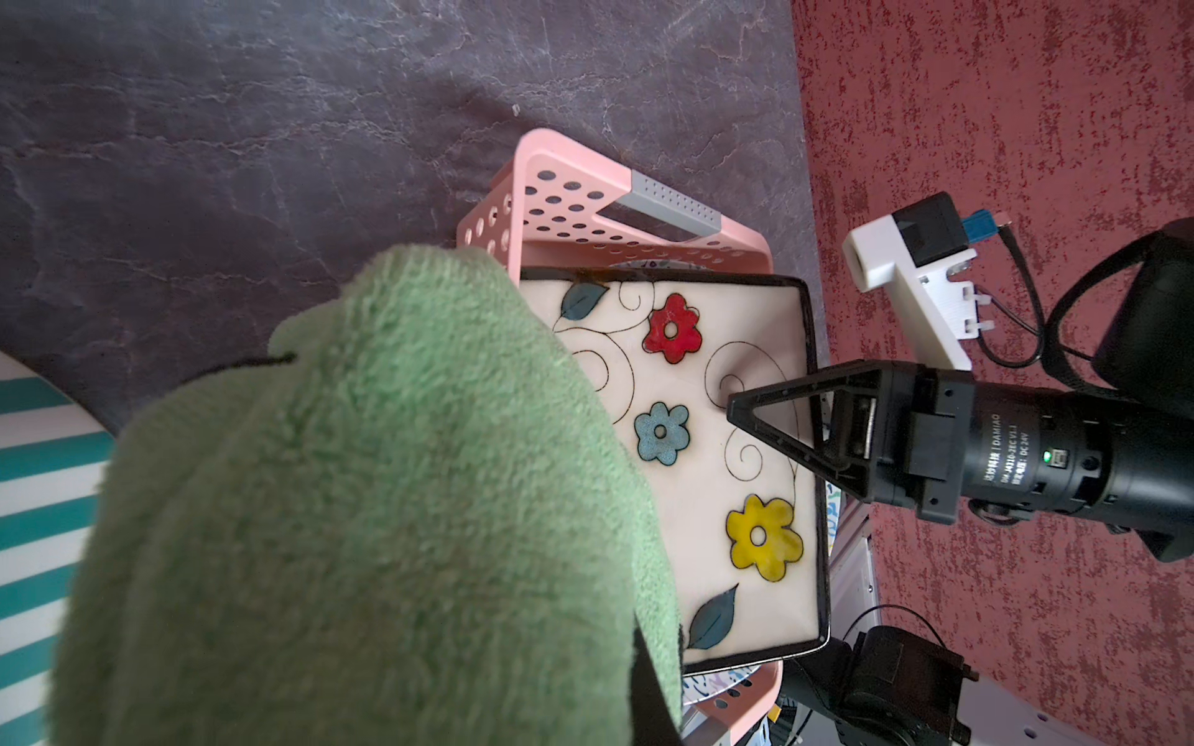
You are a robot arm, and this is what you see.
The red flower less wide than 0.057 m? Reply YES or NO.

YES.

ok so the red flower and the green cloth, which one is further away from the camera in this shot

red flower

